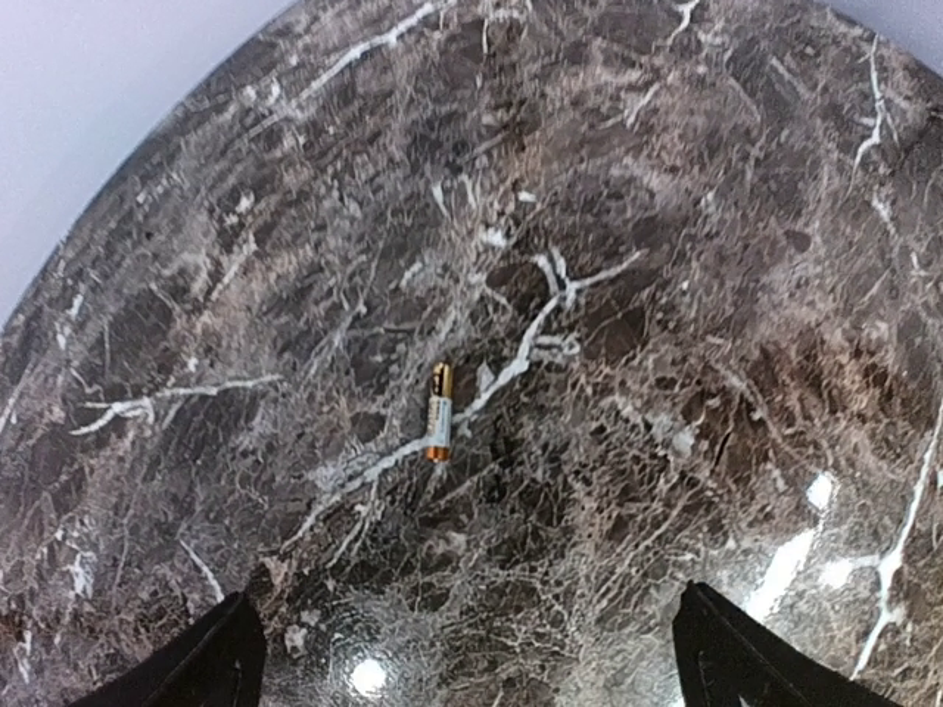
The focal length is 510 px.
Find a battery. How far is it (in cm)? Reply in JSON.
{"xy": [439, 401], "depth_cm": 23.1}
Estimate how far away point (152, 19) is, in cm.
31.5
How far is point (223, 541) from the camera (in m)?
0.227
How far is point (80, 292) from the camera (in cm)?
30.4
